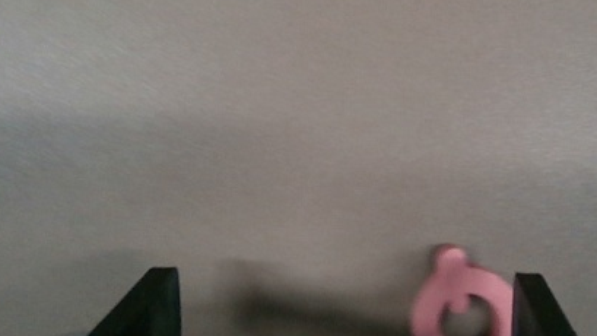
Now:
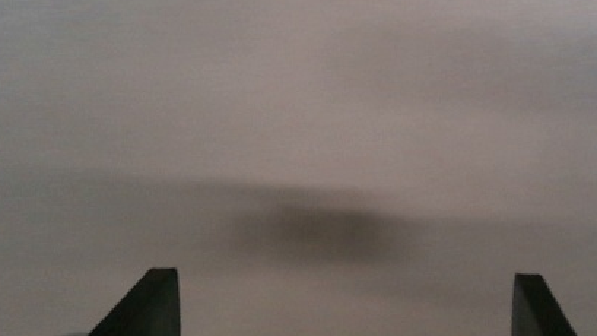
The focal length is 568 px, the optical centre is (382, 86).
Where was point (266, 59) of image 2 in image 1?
[9, 249]
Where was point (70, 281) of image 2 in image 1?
out of view
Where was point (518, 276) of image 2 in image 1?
on the gripper
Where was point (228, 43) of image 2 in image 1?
out of view
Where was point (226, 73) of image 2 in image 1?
out of view
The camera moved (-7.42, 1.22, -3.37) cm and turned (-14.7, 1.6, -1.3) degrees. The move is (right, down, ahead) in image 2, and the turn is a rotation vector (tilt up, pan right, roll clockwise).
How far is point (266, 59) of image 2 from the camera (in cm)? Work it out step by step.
In image 1: (9, 249)
Lens distortion: small
With the camera's turn undone = (9, 249) rotated by (14.7, -1.6, 1.3) degrees = (-2, 92)
Parallax in x = -2 − 266 = -268 px
Pixels from centre = -2 − 382 = -384 px
Depth = (focal length × move right − pixels from centre × move ahead) ÷ parallax = (568 × (-7.42) − (-384) × (-3.37)) ÷ (-268) = (-4214.56 − 1294.08) ÷ (-268) = -5508.64 ÷ (-268) = 20.6 cm
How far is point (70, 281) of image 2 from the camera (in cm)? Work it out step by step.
In image 1: out of view, so can't triangulate
Estimated depth ≈ 21.0 cm
